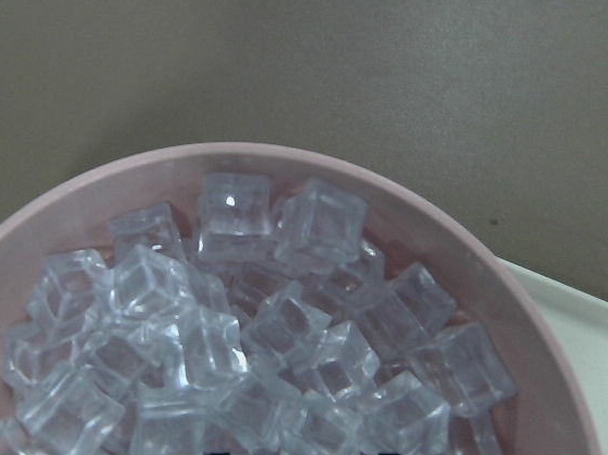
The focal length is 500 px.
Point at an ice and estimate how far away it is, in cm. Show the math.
Location: (459, 363)
Endpoints: (435, 387), (495, 352)
Span in pixels = √((495 - 435)² + (387 - 352)²) = 69 px
Actual span ≈ 2.3 cm
Distance from the camera = focal length × actual span / span in pixels = 500 × 2.3 / 69 = 16.7 cm
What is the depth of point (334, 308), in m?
0.179
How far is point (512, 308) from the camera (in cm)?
14.5
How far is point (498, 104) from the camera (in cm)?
25.1
